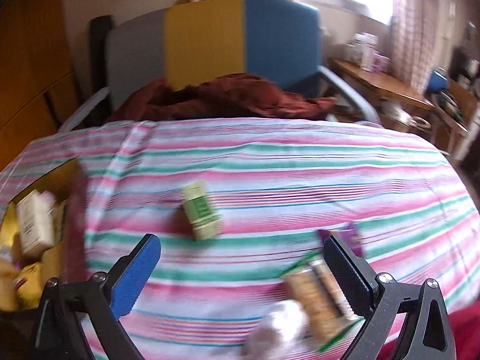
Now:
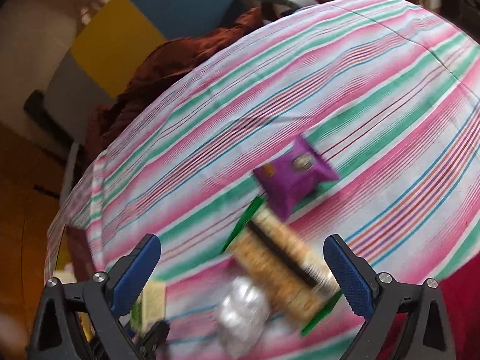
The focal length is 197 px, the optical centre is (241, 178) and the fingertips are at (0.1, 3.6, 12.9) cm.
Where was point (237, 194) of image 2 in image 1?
[294, 239]
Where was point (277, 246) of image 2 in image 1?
[323, 285]
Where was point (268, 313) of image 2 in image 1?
[305, 332]
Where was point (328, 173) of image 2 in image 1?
[362, 252]
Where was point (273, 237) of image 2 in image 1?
[322, 278]
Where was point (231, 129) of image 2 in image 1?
[301, 190]
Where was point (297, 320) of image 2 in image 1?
[323, 339]
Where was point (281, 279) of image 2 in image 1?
[321, 307]
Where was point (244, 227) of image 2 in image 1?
[300, 265]
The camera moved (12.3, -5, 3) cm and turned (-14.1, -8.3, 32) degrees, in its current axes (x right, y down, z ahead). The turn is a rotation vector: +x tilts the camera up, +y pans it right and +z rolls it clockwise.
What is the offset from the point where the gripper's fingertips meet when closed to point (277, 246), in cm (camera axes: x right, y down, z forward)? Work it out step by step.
In image 1: (323, 285)
Lens distortion: too large to triangulate
Depth by eye ≈ 14.0 cm
Right of the camera ≈ 2.7 cm
Down from the camera ≈ 5.2 cm
Offset = (right, down, depth) - fingertips = (2.7, 5.2, 14.0) - (0.1, 3.6, 12.9) = (2.6, 1.6, 1.1) cm
Between the fingers? maybe
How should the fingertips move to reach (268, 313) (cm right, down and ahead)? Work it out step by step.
In image 1: (305, 332)
Lens distortion: too large to triangulate
Depth by eye ≈ 12.5 cm
Right of the camera ≈ 2.1 cm
Down from the camera ≈ 10.5 cm
Offset = (right, down, depth) - fingertips = (2.1, 10.5, 12.5) - (0.1, 3.6, 12.9) = (2.0, 6.9, -0.4) cm
Between the fingers? no
